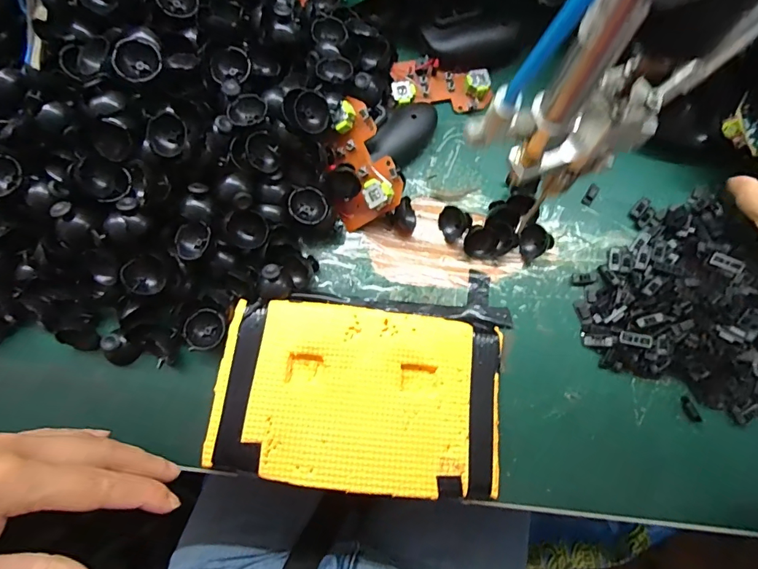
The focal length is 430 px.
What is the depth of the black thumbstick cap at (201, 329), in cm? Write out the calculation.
Opposite edges: (182, 329), (226, 329)
Real size ≈ 3.2 cm
Size in the image = 226 - 182 = 44 px
Depth = focal length * real size / size in the image = 430 * 3.2 / 44 = 31.3 cm
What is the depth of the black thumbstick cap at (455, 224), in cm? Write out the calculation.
Opposite edges: (469, 213), (445, 240)
Real size ≈ 2.8 cm
Size in the image = sqrt((469 - 445)^2 + (240 - 213)^2) = 36 px
Depth = focal length * real size / size in the image = 430 * 2.8 / 36 = 33.4 cm
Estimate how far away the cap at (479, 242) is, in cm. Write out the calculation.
Opposite edges: (463, 242), (499, 242)
Real size ≈ 2.8 cm
Size in the image = 499 - 463 = 36 px
Depth = focal length * real size / size in the image = 430 * 2.8 / 36 = 33.4 cm
